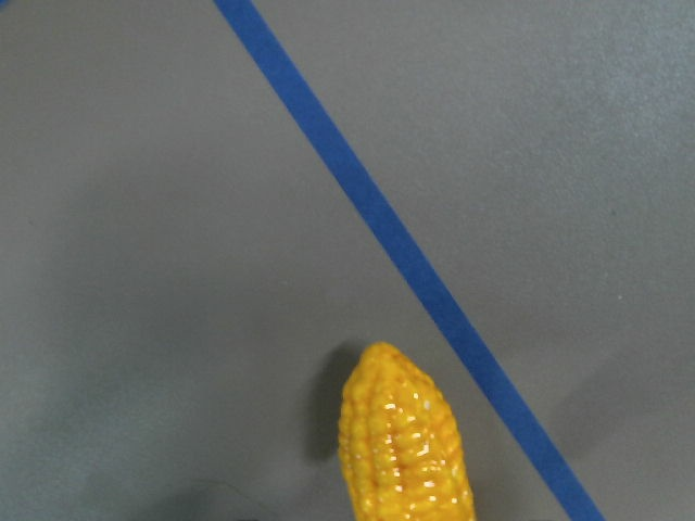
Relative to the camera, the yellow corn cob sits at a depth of 13.9 cm.
